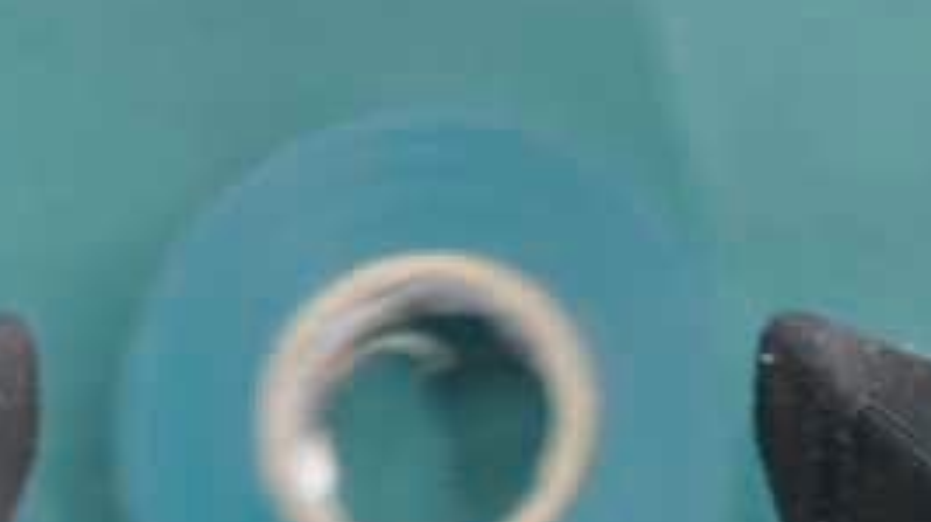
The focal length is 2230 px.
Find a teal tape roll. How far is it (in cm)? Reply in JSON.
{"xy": [397, 218], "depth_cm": 26.1}
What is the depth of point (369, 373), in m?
0.275
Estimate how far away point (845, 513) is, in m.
0.143
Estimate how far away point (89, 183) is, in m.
0.285
